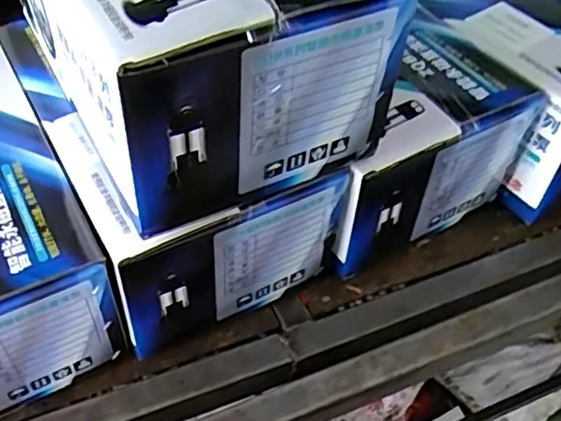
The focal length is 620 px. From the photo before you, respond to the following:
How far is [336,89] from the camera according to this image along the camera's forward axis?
49.8cm

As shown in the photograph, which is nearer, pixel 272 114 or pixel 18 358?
pixel 272 114

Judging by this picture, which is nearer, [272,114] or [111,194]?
[272,114]

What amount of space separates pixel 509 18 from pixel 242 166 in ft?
1.456

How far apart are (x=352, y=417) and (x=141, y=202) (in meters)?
0.905

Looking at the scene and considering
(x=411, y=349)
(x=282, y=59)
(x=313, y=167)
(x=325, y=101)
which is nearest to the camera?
(x=282, y=59)

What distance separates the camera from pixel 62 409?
0.597 metres

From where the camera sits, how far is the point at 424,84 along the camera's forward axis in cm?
66.7

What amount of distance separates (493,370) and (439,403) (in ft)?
0.441

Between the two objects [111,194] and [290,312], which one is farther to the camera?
[290,312]

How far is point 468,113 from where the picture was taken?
651 millimetres

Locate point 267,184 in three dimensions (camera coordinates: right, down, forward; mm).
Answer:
(-13, -23, 538)

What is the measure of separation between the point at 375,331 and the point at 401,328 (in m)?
0.028

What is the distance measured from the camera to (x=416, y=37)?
2.379ft

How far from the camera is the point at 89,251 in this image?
20.19 inches

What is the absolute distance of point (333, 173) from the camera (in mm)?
581

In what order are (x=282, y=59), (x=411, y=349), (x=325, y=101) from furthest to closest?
1. (x=411, y=349)
2. (x=325, y=101)
3. (x=282, y=59)

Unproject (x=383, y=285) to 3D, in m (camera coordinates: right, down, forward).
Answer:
(0.113, 0.084, 0.718)

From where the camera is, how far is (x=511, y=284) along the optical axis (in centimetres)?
72.5

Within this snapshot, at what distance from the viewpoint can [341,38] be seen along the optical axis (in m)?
0.463

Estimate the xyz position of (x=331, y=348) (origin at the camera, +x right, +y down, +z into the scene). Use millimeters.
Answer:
(52, 146, 670)

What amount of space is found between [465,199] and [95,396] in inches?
18.08

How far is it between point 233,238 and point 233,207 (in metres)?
0.034
